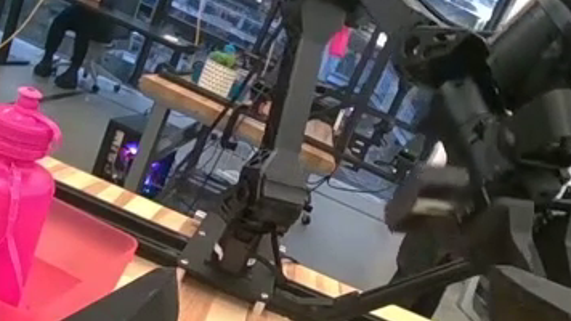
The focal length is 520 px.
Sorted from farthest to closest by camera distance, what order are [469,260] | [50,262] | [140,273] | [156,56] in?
[156,56] → [140,273] → [50,262] → [469,260]

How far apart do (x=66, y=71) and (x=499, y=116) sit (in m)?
4.699

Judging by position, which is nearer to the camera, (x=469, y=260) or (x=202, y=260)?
(x=469, y=260)

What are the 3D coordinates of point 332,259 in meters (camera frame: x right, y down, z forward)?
(0.291, 0.608, 3.155)

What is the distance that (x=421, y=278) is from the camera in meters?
0.638

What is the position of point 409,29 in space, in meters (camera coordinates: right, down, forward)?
(0.110, -0.115, 0.467)

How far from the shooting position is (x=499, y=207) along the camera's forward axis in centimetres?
32.5

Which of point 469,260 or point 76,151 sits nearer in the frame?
point 469,260

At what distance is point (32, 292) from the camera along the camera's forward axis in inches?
19.44

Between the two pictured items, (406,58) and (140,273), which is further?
(140,273)

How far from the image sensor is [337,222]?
3.856 metres

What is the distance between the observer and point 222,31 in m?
4.578

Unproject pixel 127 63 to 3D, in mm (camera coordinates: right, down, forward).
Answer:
(-1358, -828, 4554)

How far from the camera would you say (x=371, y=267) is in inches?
128.62

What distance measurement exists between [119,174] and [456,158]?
2.337 metres

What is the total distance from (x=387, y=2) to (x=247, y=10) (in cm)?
420.5

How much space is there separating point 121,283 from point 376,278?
272.5cm

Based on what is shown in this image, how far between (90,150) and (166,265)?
2.924 m

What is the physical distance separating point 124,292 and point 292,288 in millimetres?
621

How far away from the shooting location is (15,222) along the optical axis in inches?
15.14

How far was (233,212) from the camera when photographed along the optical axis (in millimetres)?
642

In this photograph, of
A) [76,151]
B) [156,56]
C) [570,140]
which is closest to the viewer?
[570,140]

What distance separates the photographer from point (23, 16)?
15.385 feet
